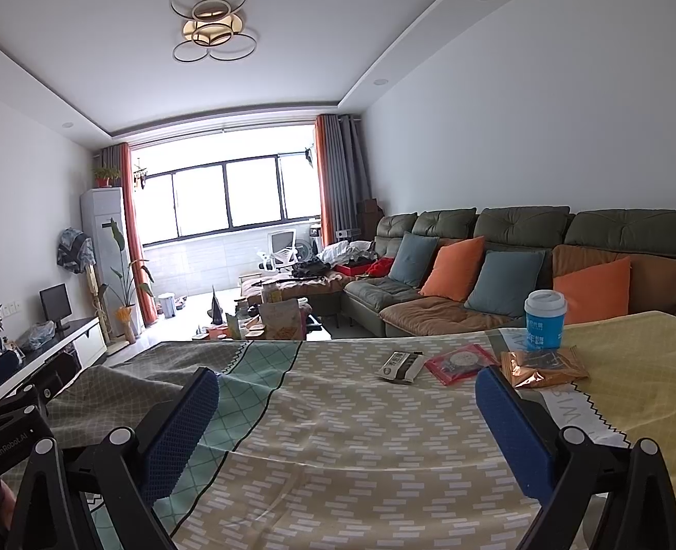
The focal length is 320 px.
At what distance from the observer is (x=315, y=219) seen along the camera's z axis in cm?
500.8

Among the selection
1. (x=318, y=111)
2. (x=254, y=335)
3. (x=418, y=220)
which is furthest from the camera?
(x=318, y=111)

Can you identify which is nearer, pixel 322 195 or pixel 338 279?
pixel 338 279

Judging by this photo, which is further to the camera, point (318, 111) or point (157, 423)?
point (318, 111)

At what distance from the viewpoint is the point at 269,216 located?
4896mm

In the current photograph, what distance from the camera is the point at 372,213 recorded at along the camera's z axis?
3.591 m

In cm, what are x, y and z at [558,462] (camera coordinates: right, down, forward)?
(5.4, 4.6, 5.3)

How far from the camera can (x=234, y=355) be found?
17.78 inches

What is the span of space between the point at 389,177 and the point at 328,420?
130.91 inches

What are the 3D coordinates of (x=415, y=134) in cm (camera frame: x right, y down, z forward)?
(72.0, -132.9, 270.9)

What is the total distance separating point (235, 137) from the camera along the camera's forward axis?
389.3 centimetres

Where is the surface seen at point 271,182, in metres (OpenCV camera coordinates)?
(-1.067, -1.484, 4.855)

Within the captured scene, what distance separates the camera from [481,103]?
1823mm

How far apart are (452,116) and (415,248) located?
1.123 meters

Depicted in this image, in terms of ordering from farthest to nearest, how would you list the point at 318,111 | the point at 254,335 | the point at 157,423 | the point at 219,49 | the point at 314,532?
the point at 318,111 > the point at 219,49 > the point at 254,335 > the point at 314,532 > the point at 157,423

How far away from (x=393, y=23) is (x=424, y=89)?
75.0 cm

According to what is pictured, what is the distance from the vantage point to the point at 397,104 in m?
2.897

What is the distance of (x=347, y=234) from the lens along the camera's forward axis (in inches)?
143.52

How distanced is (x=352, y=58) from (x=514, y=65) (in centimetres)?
151.4

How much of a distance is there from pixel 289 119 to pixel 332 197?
1.187 metres

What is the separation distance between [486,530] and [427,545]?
3.9 cm

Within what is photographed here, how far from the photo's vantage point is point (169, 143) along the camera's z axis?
3387 mm

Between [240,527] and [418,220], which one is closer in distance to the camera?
[240,527]
